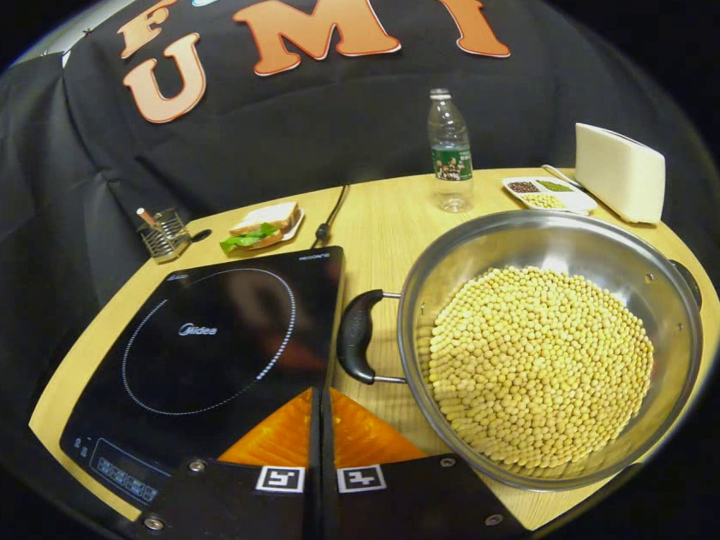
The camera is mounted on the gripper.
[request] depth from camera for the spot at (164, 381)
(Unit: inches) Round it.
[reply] Estimated at 7 inches.
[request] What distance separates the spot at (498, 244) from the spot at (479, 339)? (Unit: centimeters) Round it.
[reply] approx 11 centimeters
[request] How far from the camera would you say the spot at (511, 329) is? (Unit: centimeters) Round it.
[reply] 21 centimeters from the camera.
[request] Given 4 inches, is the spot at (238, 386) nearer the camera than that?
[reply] No
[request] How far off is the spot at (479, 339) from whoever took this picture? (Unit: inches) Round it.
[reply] About 8 inches.
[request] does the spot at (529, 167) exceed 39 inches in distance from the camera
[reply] No
